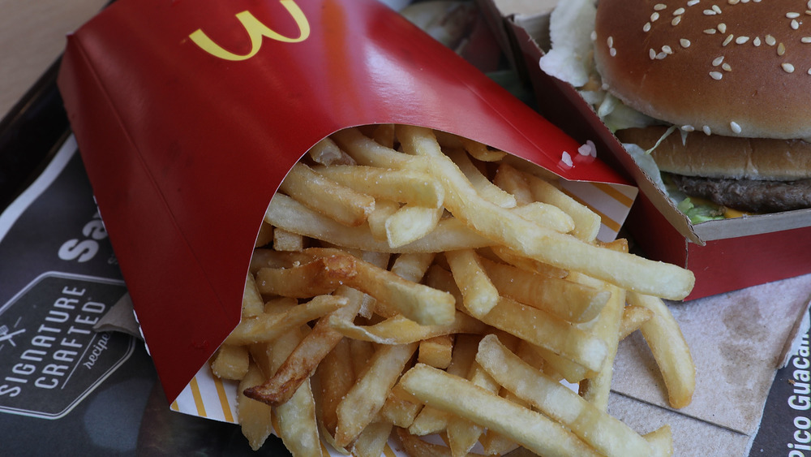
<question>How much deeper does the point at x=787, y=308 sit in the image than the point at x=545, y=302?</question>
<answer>5.4 centimeters</answer>
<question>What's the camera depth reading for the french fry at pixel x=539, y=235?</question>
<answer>17.2 centimeters</answer>
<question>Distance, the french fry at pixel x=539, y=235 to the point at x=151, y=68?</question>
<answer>13.6 centimeters</answer>
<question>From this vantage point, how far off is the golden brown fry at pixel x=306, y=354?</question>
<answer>17.7 centimeters</answer>
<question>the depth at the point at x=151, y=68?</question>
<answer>23.9 centimeters</answer>
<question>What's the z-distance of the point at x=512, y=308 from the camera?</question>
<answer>17.9 centimeters</answer>
